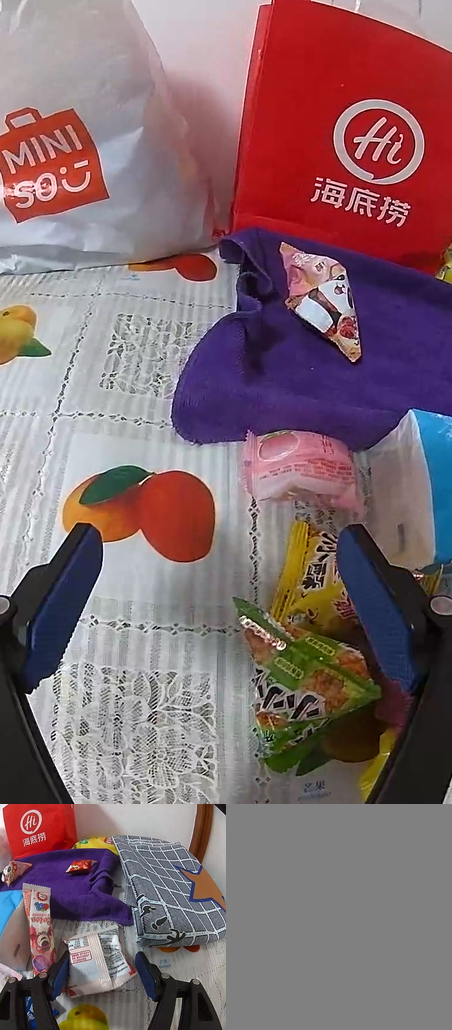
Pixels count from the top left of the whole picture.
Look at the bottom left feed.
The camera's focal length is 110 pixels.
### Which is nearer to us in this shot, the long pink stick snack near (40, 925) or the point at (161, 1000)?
Should be the point at (161, 1000).

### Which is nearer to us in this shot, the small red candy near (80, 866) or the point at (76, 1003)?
Should be the point at (76, 1003).

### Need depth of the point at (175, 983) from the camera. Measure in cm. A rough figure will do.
I'd say 6 centimetres.

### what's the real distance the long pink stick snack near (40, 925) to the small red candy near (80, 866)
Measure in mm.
I get 157 millimetres.

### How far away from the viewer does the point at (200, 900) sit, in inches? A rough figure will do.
7 inches.

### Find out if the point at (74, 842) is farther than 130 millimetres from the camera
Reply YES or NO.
YES

